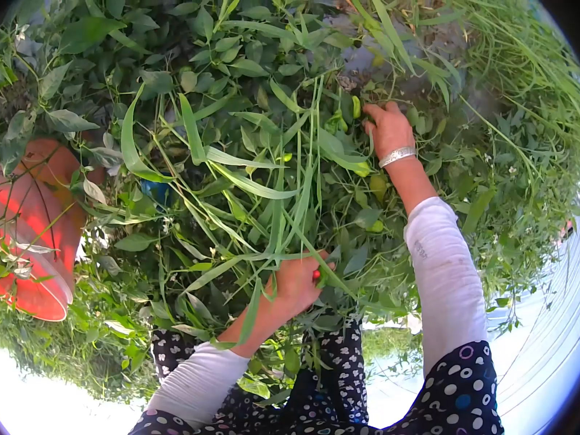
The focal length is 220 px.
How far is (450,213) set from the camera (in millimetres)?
242

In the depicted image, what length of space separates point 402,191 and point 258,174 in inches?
7.95

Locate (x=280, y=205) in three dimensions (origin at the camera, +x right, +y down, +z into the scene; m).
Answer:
(-0.010, -0.012, 0.236)

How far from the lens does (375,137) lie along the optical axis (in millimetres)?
318

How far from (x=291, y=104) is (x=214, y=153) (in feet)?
0.402

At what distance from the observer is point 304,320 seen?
13.10 inches

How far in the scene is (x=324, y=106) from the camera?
385 mm

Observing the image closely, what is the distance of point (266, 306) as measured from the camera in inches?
10.34

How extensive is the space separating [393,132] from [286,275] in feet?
0.846

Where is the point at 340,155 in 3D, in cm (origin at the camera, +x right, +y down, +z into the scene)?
(7.5, -9.0, 31.1)

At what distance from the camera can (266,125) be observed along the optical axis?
236 millimetres

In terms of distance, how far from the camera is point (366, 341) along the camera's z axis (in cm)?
143.1

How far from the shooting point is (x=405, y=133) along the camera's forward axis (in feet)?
0.953

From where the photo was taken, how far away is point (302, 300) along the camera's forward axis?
278mm

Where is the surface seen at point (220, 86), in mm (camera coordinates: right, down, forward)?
(-91, -176, 251)

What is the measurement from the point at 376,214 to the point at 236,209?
198 mm
